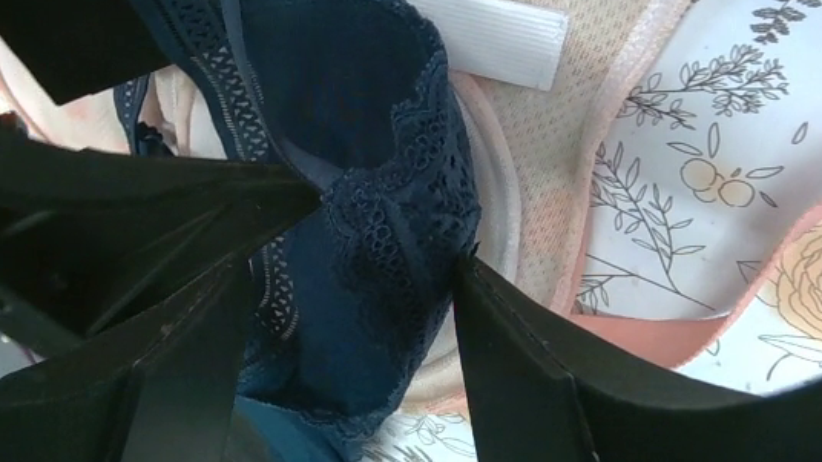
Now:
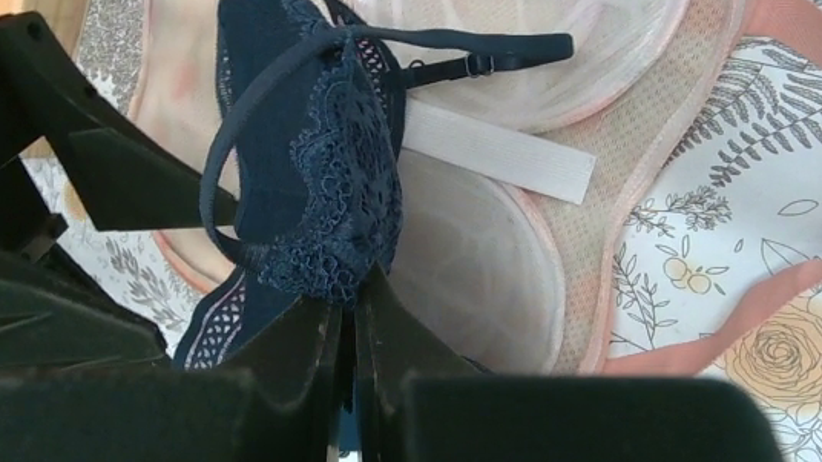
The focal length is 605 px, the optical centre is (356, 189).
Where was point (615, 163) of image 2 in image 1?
[600, 26]
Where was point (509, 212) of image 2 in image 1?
hidden
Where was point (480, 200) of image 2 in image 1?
hidden
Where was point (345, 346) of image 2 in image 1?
on the gripper
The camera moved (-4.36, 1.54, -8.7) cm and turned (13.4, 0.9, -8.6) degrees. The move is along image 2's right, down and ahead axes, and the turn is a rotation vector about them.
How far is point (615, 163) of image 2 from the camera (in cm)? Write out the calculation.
In image 1: (600, 26)
Lens distortion: small
Without the rotation = (600, 26) rotated by (-13.4, -0.9, 8.6) degrees = (593, 207)
Shift in y = 207 - 163 = 44 px
Pixels from centre = 207 - 189 = 18 px
Depth = (focal length * move down - pixels from centre * move ahead) / shift = (605 * 1.54 - 18 * (-8.7)) / 44 = (931.7 - (-156.6)) / 44 = 1088.3 / 44 = 24.7 cm
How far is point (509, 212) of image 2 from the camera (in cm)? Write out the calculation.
In image 1: hidden, so can't triangulate
Depth by eye ≈ 26.9 cm
